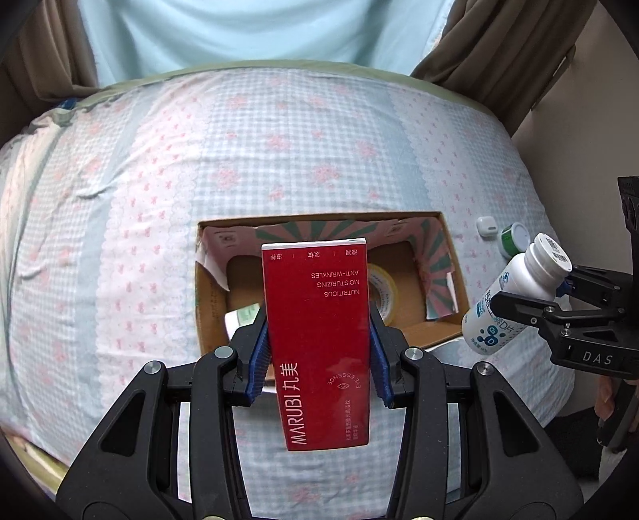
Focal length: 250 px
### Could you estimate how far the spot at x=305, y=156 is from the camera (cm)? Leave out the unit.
42.2

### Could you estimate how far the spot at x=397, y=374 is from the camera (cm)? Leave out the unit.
7.0

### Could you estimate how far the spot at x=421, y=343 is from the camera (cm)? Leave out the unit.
24.8

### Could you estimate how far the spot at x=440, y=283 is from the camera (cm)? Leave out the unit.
31.7

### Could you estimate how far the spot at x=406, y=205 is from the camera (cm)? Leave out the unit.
42.1

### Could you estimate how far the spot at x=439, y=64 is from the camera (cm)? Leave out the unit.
58.3

